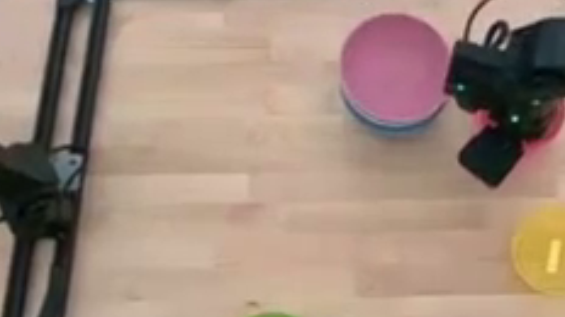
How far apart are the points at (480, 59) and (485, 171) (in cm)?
15.1
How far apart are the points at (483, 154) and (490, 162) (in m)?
0.01
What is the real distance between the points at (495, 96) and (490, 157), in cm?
9.5
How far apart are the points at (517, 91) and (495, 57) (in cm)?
5.2
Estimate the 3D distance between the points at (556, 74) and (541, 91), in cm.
2.4
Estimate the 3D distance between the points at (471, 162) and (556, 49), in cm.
20.2
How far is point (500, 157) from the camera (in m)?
0.93
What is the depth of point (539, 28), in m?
0.81
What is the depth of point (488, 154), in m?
0.93
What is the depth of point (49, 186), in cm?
91.4
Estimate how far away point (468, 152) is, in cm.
93.2
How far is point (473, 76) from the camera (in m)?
0.86
